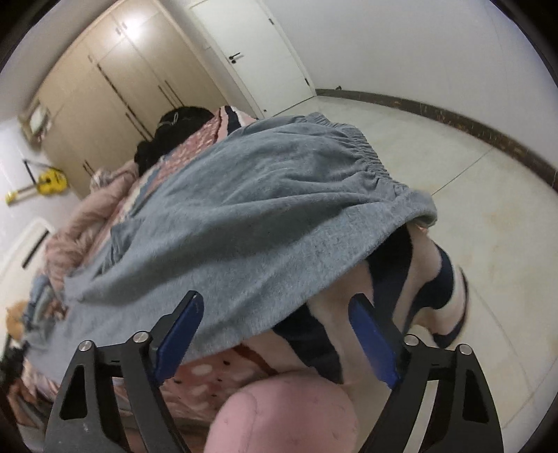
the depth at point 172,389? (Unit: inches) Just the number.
6.4
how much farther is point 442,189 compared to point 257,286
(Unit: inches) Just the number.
20.5
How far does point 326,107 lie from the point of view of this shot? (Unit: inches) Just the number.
74.3
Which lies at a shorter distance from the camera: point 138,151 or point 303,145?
point 303,145
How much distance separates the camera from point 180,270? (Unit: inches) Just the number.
5.9
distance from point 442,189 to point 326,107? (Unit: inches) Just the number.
67.0
